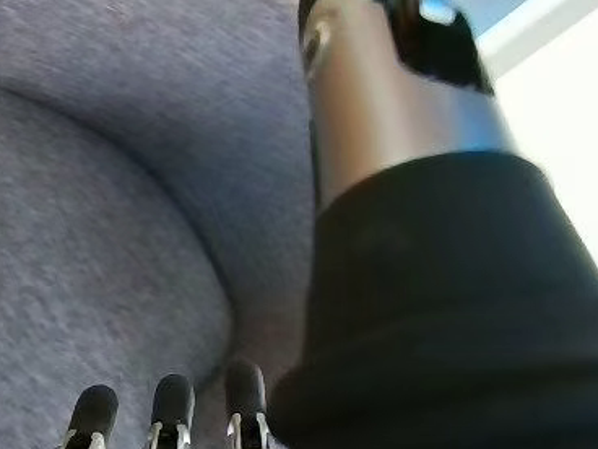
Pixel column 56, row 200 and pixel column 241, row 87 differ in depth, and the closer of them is pixel column 56, row 200.
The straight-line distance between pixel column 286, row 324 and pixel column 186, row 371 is 0.152 m.
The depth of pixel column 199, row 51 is 0.752 m.
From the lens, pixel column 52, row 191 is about 0.533 m away.
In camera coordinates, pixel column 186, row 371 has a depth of 0.553 m.
